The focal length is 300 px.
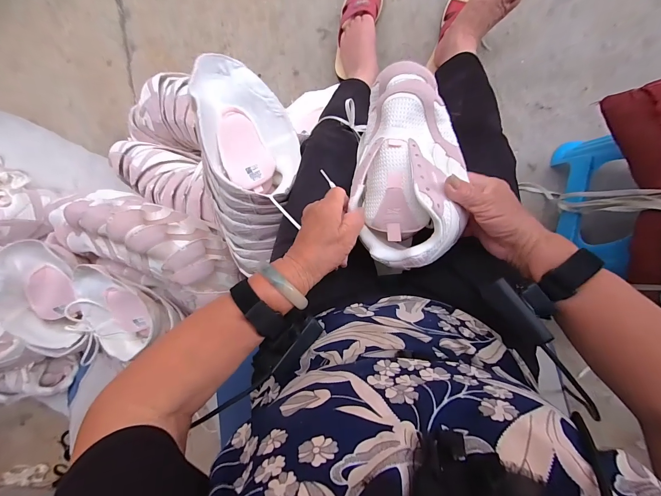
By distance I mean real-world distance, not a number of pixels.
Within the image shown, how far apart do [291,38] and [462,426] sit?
2.814 feet

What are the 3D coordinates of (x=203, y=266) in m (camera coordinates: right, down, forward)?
(-0.225, 0.033, 0.539)

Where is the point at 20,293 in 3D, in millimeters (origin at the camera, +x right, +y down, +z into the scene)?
(-562, 83, 552)

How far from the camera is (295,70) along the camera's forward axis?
2.463 ft

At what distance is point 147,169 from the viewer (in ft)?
2.183

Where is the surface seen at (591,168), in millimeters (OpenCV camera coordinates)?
(495, -151, 573)

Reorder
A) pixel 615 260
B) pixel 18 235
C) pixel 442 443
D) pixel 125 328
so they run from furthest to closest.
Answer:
pixel 18 235 → pixel 125 328 → pixel 615 260 → pixel 442 443

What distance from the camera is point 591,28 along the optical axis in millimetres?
661

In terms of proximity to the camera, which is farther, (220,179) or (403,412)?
(220,179)

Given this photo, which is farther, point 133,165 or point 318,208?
point 133,165

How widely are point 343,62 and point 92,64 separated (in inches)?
26.66

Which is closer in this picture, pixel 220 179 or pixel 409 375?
pixel 409 375

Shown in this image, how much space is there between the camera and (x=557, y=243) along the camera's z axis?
0.951 ft

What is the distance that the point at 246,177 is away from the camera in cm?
46.7

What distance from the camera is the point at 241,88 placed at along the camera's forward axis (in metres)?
0.442

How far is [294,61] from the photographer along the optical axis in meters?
0.749

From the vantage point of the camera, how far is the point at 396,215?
350 mm

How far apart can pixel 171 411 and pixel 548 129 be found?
861 millimetres

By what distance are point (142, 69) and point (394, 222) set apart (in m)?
0.847

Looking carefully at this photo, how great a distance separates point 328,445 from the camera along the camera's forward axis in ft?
0.631

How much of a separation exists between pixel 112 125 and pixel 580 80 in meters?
1.176

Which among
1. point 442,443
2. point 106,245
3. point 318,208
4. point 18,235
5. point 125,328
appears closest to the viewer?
point 442,443

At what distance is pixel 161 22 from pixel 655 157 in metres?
1.057
